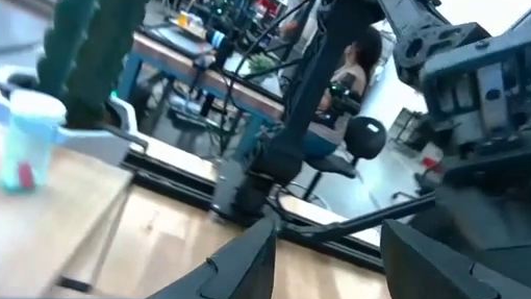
[INFO] forward gap from the fingertips along the gripper's axis to the white cap at (34, 105): 107 mm
[INFO] shift to point the jaws at the white cap at (34, 105): 173 mm left, 27 mm up
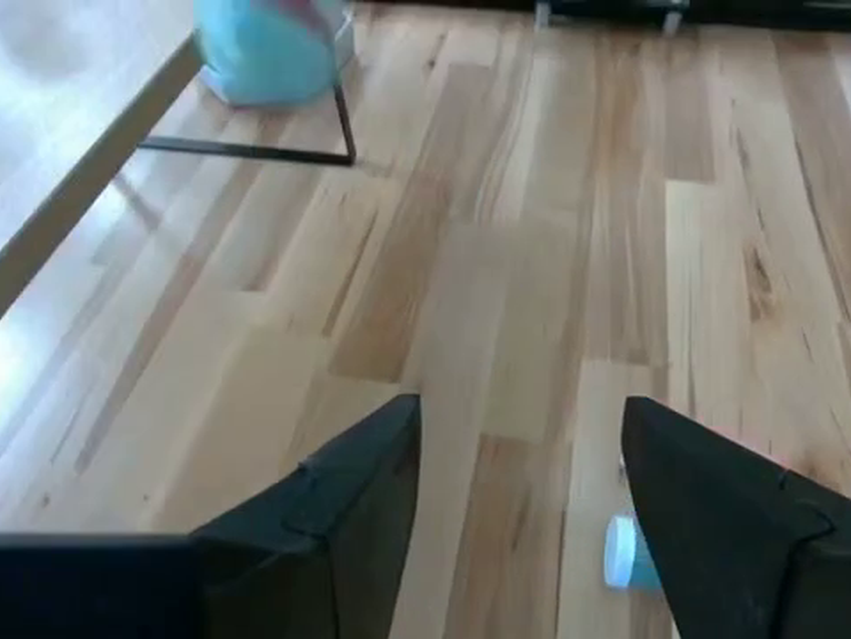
[INFO] forward gap from the fingertips along the gripper's axis to the white cap at (621, 544): 83 mm
[INFO] shift to point the jaws at the white cap at (621, 544): 44 mm right, 100 mm down
